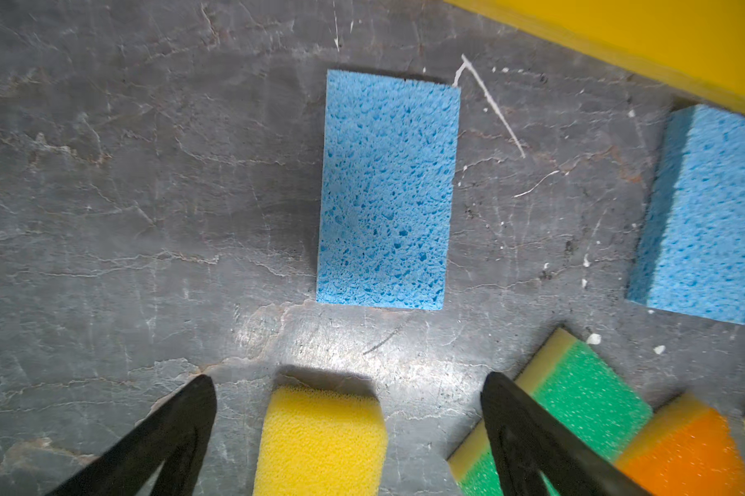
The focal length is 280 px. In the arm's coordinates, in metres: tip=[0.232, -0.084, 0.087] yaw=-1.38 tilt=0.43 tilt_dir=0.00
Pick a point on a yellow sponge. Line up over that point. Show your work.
Yellow sponge: pixel (324, 431)
Spot straight below the gripper: (336, 314)
Error right in the image ≈ -0.008 m
Error up in the image ≈ -0.052 m
Image right, in the arm's axes = (cos(yaw), sin(yaw)) = (cos(-1.38), sin(-1.38)) = (0.190, -0.982)
Image up, in the arm's axes = (-sin(yaw), cos(yaw)) = (0.982, 0.190)
Move = error right · image right + error up · image up = -0.008 · (0.190, -0.982) + (-0.052) · (0.982, 0.190) = (-0.053, -0.002) m
Target = tip + move = (0.232, -0.084) + (-0.053, -0.002) = (0.179, -0.086) m
Length of the move = √((-0.053)² + (-0.002)²) = 0.053 m
Lined up to begin with (within 0.02 m)? 0.053 ≥ 0.02, so no
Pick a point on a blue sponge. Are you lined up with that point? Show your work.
Blue sponge: pixel (390, 143)
Spot straight below the gripper: (336, 314)
Error right in the image ≈ 0.031 m
Error up in the image ≈ 0.096 m
Image right, in the arm's axes = (cos(yaw), sin(yaw)) = (cos(-1.38), sin(-1.38)) = (0.190, -0.982)
Image up, in the arm's axes = (-sin(yaw), cos(yaw)) = (0.982, 0.190)
Move = error right · image right + error up · image up = 0.031 · (0.190, -0.982) + 0.096 · (0.982, 0.190) = (0.100, -0.012) m
Target = tip + move = (0.232, -0.084) + (0.100, -0.012) = (0.332, -0.096) m
Length of the move = √(0.100² + (-0.012)²) = 0.101 m
Lined up (within 0.02 m)? 0.101 ≥ 0.02, so no
